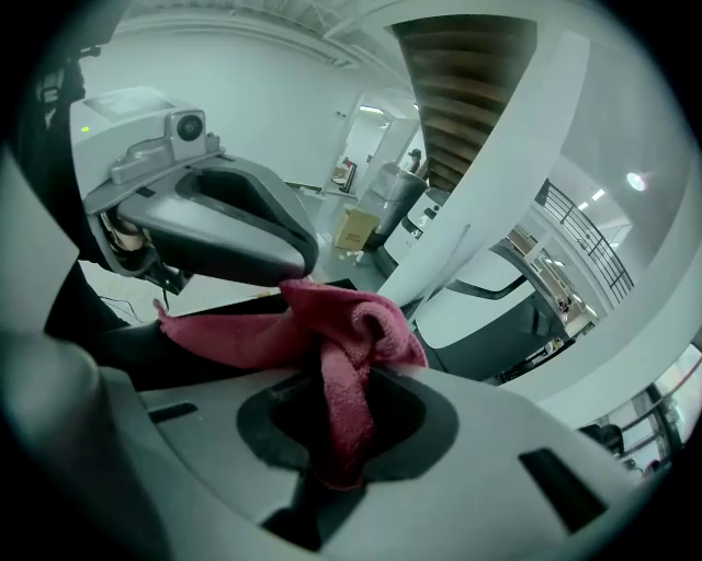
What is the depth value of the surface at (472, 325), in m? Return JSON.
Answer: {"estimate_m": 0.872}
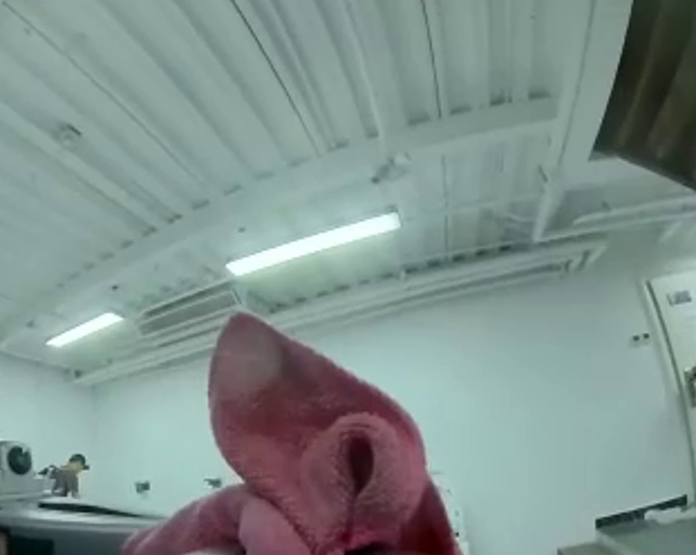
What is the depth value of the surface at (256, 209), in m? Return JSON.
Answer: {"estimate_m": 2.116}
